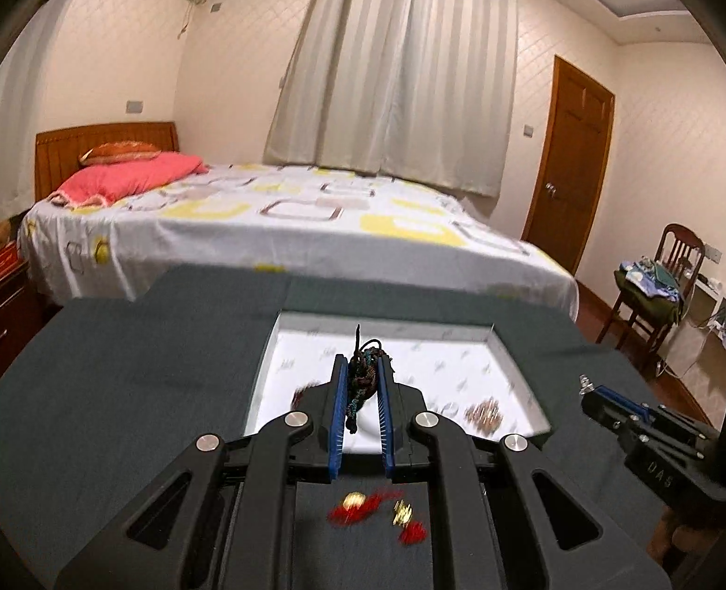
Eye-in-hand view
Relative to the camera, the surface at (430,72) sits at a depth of 1.4 metres.
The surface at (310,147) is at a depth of 1.7 metres.
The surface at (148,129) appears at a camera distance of 1.3 metres.
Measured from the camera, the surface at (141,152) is 1.0 metres away.
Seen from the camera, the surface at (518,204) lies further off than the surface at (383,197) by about 0.9 metres.
